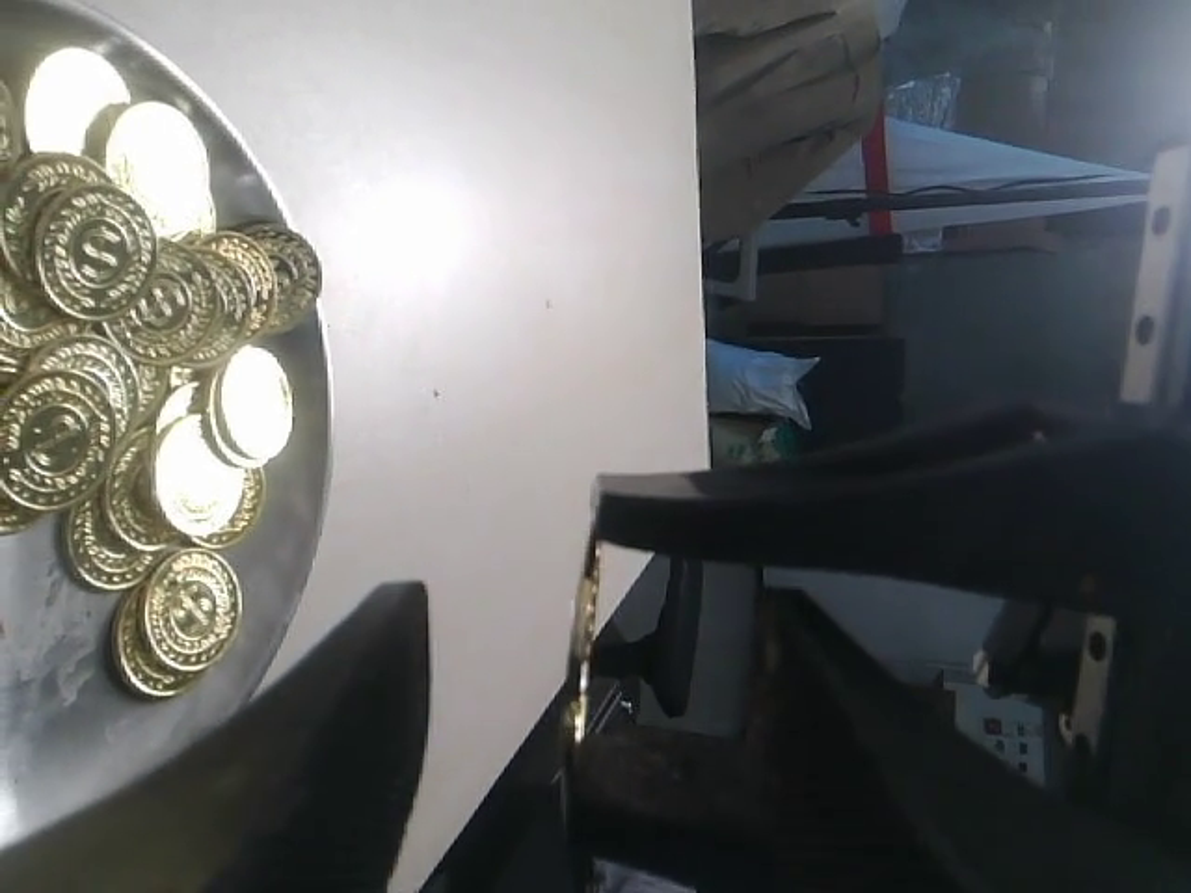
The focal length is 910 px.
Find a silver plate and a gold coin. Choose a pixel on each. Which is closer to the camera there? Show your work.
Silver plate: pixel (77, 735), depth ≈ 23.8 cm
Gold coin: pixel (192, 590), depth ≈ 26.9 cm
Comparison: 23.8 < 26.9
Closer: silver plate
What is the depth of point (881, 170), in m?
1.94
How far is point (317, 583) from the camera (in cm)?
32.9
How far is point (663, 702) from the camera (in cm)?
119.3
